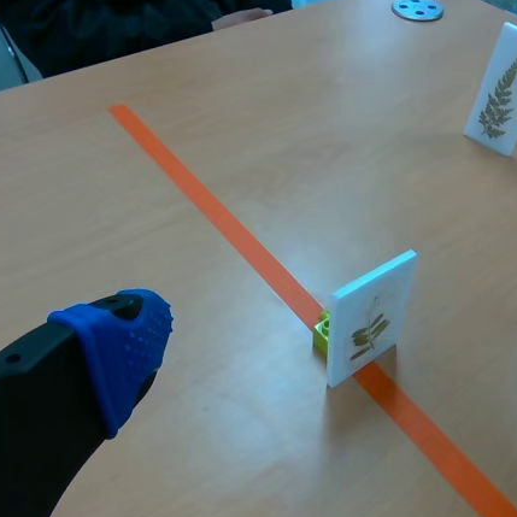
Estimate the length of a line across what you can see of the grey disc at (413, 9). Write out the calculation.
Real span ≈ 7.6 cm
Endpoints: (392, 9), (442, 9)
Apparent span = 442 - 392 = 50 px
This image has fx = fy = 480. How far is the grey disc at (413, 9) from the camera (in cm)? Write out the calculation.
Depth = focal length * real span / apparent span = 480 * 7.6 / 50 = 73.0 cm
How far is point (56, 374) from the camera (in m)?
0.08
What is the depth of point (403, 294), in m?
0.30
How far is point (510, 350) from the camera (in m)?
0.34
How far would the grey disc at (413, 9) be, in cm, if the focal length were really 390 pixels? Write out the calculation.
Depth = focal length * real span / apparent span = 390 * 7.6 / 50 = 59.3 cm
